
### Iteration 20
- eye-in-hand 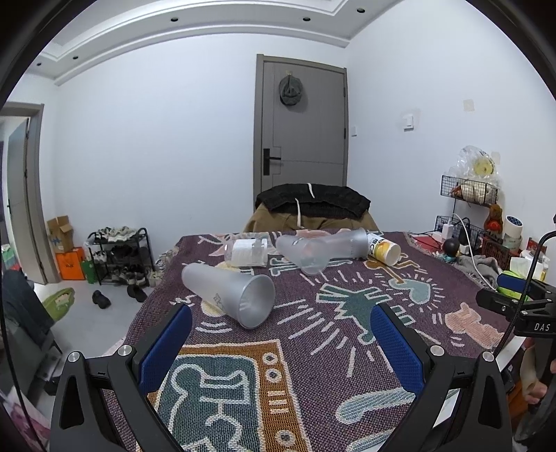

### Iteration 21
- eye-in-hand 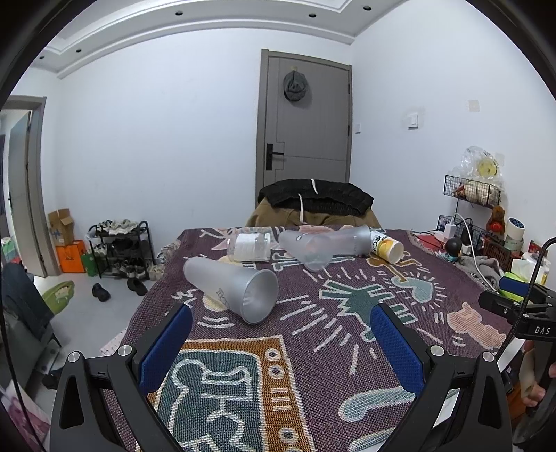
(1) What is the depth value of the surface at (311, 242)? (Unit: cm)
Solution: 47 cm
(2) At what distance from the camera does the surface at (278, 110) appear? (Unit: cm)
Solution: 161 cm
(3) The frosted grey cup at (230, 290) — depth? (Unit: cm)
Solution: 30 cm
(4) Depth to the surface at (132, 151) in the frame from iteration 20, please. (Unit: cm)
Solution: 147 cm
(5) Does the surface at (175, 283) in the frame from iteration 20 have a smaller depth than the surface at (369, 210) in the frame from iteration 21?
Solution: Yes
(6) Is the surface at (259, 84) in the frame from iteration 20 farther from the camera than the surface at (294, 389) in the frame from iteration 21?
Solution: Yes
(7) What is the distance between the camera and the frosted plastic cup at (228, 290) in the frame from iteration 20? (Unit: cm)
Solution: 31 cm
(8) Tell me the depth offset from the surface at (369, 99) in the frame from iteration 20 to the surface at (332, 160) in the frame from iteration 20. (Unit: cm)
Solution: 51 cm
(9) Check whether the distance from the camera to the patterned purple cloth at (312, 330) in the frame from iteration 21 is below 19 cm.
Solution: No
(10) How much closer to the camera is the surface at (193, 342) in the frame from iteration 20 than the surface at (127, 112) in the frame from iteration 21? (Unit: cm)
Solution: 103 cm
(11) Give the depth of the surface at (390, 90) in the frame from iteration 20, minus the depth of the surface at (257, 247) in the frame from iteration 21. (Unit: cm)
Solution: 61 cm
